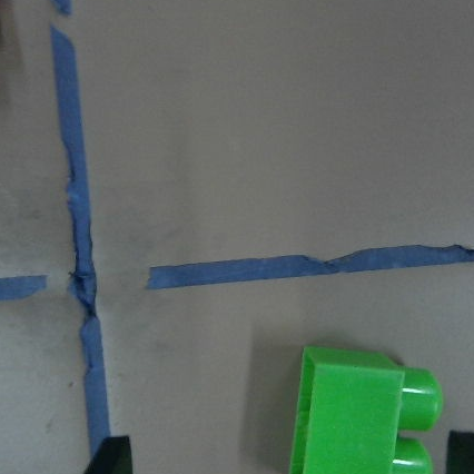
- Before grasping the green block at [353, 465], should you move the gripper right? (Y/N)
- Y
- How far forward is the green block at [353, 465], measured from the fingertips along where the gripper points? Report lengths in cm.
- approximately 4.7 centimetres
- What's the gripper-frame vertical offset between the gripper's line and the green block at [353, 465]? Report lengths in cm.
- down by 3.0 centimetres
